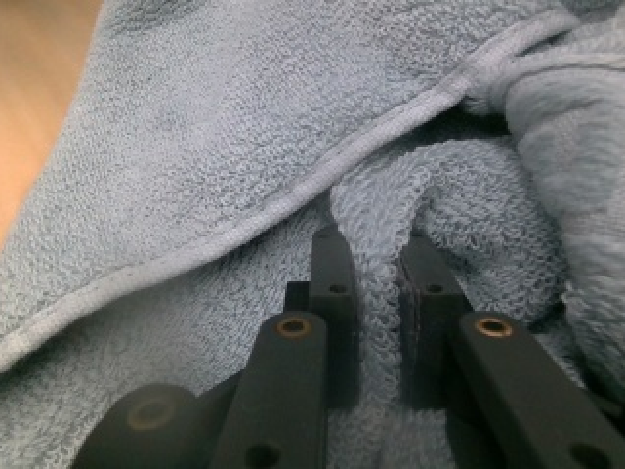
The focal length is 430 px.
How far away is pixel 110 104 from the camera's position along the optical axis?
0.167 meters

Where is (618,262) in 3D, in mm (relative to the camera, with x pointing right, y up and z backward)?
(63, -6, -85)

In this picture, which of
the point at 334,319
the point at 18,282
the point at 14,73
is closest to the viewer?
the point at 334,319

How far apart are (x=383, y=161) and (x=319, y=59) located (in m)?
0.043

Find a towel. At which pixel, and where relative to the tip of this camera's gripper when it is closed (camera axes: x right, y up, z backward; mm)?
(239,127), offset (-37, 41, -26)

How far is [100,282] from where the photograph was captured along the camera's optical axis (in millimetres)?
109

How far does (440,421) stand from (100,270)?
0.295 feet

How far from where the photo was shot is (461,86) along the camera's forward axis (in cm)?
12.2

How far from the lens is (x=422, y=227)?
11.0 cm

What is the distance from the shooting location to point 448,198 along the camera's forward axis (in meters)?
0.110

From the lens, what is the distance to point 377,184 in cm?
11.6

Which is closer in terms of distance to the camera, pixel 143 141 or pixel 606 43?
pixel 606 43

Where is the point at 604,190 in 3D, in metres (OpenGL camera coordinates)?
(0.062, 0.009, -0.087)

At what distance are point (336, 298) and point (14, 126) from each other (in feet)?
0.637

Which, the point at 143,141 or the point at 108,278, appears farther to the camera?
the point at 143,141

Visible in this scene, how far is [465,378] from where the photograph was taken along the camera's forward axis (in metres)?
0.070

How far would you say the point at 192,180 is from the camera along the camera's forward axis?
129mm

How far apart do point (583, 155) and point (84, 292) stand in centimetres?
12.2
